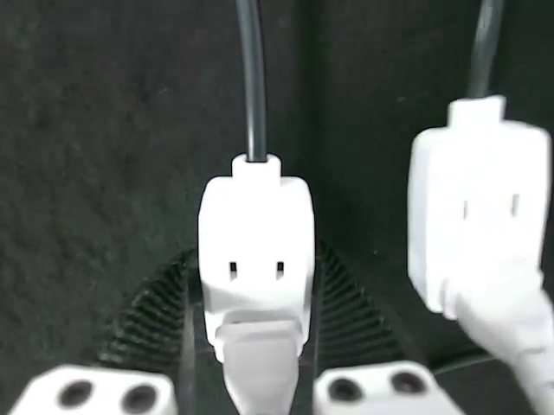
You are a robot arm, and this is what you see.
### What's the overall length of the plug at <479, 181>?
4.6 centimeters

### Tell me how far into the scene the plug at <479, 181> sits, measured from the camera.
9.5 centimeters

